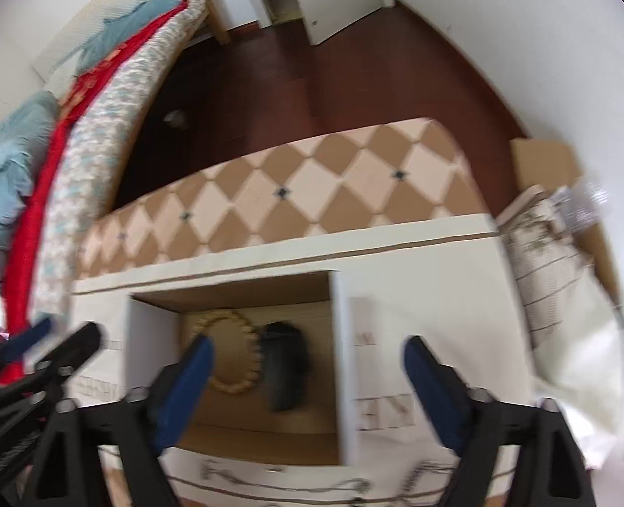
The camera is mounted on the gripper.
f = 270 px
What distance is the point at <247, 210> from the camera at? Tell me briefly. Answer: From where the picture was taken, the point at <247, 210> is about 0.280 m away.
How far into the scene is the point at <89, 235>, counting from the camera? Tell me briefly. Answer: The point at <89, 235> has a depth from the camera of 0.343 m.
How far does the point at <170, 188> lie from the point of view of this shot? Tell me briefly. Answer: The z-distance from the camera to the point at <170, 188> is 0.321 m.
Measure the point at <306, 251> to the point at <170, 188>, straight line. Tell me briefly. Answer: The point at <306, 251> and the point at <170, 188> sit about 0.213 m from each other.
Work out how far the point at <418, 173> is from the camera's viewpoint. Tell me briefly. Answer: From where the picture was taken, the point at <418, 173> is about 0.253 m away.
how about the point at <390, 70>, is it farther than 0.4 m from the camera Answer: yes
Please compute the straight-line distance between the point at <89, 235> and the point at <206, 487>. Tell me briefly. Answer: The straight-line distance between the point at <89, 235> and the point at <206, 487> is 0.407 m.
